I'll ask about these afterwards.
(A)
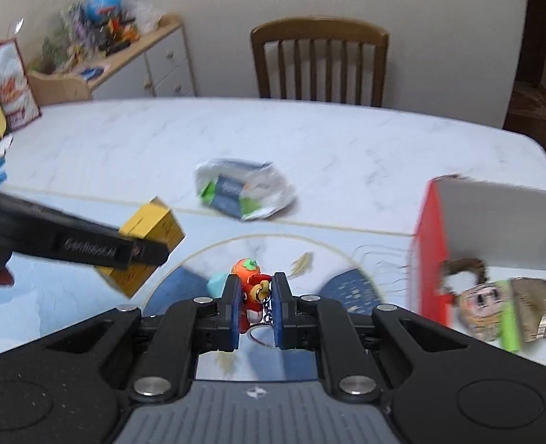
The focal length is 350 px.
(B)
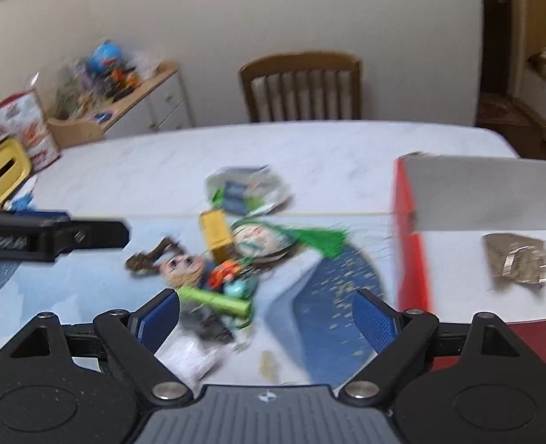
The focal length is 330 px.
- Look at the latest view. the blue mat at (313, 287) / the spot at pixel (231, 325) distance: 10.0 cm
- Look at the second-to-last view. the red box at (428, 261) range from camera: 26.3 cm
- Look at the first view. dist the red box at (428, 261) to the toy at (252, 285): 18.7 cm
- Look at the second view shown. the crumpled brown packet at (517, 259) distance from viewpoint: 28.2 cm
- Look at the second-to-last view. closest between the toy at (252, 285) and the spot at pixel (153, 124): the toy at (252, 285)
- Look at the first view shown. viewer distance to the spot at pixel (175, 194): 46.5 cm
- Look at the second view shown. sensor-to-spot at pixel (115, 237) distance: 18.9 cm
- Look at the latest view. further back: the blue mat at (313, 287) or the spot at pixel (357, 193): the spot at pixel (357, 193)
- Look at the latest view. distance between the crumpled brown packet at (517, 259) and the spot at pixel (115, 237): 37.7 cm
